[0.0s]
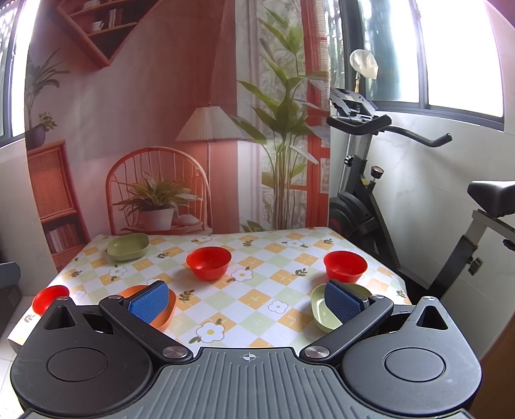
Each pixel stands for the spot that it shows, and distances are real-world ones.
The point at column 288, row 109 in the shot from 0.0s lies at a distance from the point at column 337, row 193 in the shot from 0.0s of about 50.9 cm.
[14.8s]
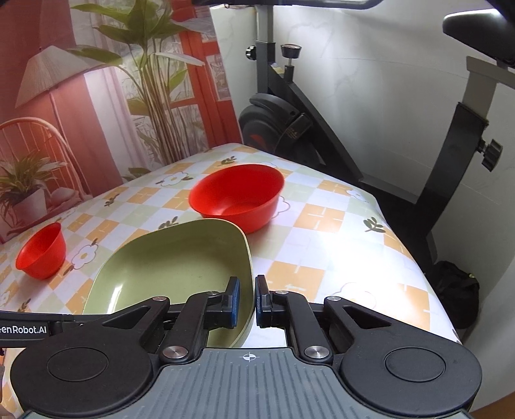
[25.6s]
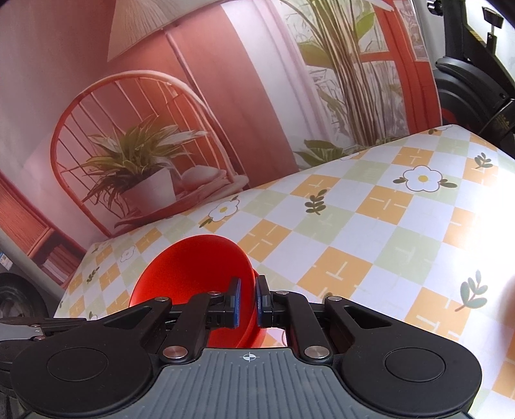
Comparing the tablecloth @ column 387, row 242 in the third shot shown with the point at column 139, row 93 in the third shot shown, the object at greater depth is the point at column 139, row 93 in the third shot shown.
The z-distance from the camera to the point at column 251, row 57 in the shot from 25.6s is 38.8 cm.
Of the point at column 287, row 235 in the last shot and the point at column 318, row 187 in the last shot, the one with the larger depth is the point at column 318, row 187 in the last shot.
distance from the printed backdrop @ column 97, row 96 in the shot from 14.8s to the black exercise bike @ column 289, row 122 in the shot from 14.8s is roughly 55.8 cm
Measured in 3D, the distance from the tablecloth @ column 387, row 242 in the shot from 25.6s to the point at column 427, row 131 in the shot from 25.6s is 26.3 cm.
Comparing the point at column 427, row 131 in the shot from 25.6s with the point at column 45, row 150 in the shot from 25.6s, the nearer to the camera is the point at column 427, row 131 in the shot from 25.6s.
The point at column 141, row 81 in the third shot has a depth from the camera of 37.6 cm.
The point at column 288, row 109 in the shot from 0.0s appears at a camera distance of 89.6 cm.
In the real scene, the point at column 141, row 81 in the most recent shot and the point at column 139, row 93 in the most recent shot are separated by 2.5 cm, point to point.
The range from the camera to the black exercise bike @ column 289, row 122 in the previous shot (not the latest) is 66.2 cm.
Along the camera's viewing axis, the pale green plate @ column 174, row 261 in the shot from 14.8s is 19.2 cm out.
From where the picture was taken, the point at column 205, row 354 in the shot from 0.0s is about 5.4 cm away.
